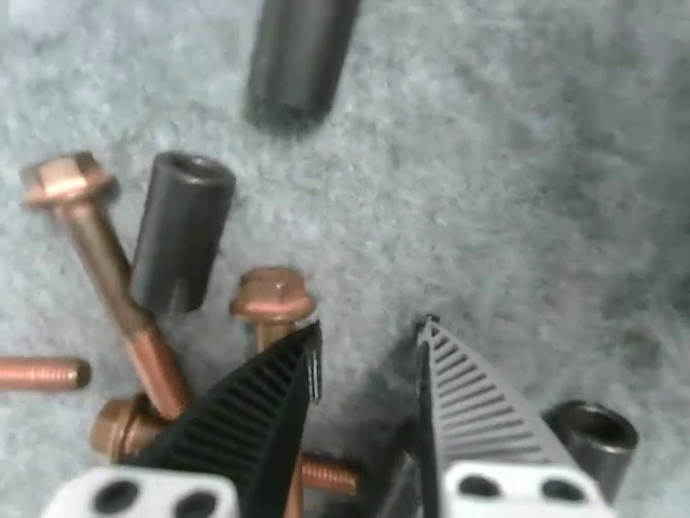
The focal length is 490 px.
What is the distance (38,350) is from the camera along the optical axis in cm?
14.2

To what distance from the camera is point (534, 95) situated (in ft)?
0.329

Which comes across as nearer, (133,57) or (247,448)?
(247,448)

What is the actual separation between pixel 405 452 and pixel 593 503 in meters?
0.061

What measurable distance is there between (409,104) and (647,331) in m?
0.076

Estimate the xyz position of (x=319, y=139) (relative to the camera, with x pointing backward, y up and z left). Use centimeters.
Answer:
(-11.0, 2.7, 0.5)

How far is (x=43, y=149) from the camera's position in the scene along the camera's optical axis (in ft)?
0.394

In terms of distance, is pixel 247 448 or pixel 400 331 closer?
pixel 247 448

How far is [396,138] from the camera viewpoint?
0.352ft

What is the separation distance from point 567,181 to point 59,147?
119mm

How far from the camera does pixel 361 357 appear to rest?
0.128m

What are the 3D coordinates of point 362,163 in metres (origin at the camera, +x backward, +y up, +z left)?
(-0.110, 0.022, -0.004)

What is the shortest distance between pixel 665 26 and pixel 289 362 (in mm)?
103

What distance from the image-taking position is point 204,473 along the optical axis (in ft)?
0.265

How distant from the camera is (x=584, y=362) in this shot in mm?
119

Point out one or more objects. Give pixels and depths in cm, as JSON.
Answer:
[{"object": "bolts", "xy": [275, 297], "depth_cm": 11.6}]

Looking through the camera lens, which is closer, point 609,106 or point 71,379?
point 609,106

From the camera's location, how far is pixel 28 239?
13.0cm
